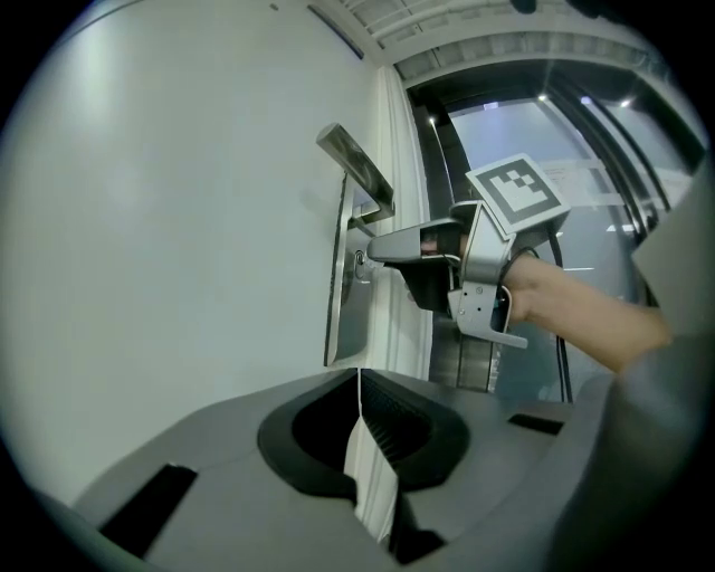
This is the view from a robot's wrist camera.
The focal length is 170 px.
The distance from the camera to the plate near (339, 292) is 0.189 metres.
In camera coordinates, the small metal key near (361, 265) has a depth of 0.220 metres.
The depth of the spot at pixel (485, 186) is 0.101 metres.
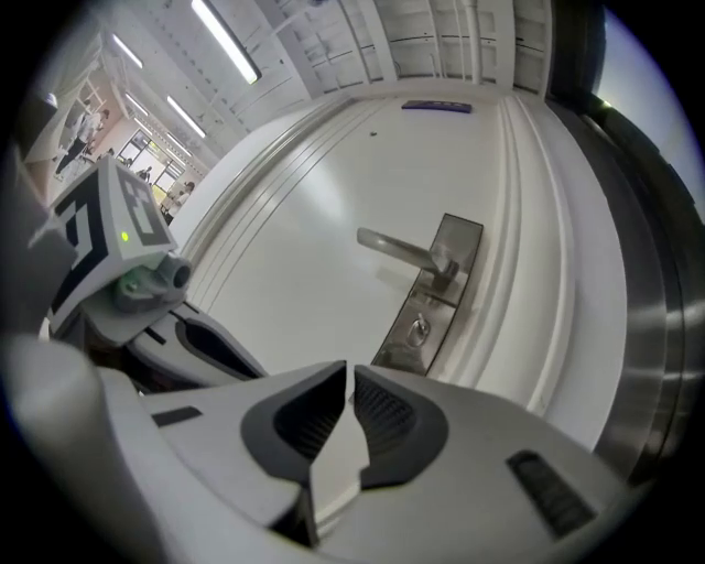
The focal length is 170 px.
The distance from the camera to the spot at pixel (421, 187) is 0.304 metres.
In camera coordinates, the key near (418, 326) has a depth of 0.204 metres.
The depth of the spot at pixel (338, 357) is 0.231 metres.
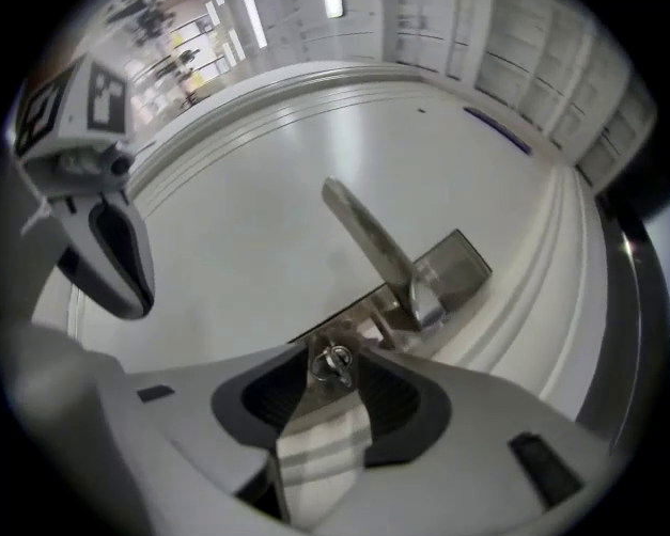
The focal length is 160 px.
The distance from the camera to the key near (333, 364) is 0.124 metres.
In camera coordinates, the white door near (239, 198) has a depth of 0.225 metres.
The depth of the spot at pixel (337, 373) is 0.124 metres.
